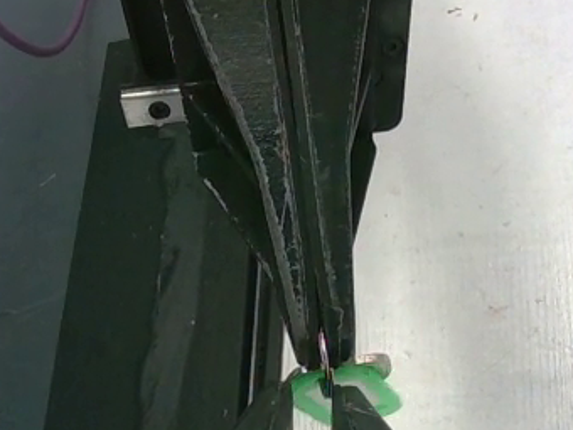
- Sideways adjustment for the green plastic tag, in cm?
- right: 1.2 centimetres
